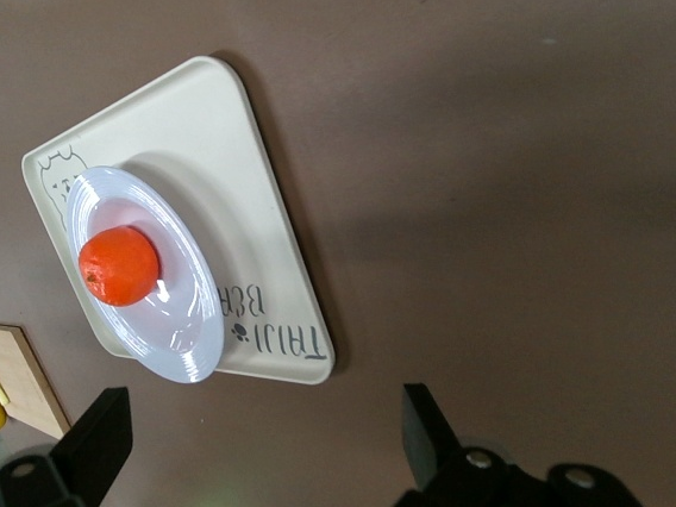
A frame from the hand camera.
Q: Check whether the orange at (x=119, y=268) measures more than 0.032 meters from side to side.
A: yes
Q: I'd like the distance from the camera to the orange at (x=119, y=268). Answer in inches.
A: 16.2
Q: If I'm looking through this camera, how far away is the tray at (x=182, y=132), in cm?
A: 36.8
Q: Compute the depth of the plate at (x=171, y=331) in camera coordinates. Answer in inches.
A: 19.3
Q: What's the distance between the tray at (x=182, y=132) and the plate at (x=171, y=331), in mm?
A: 229
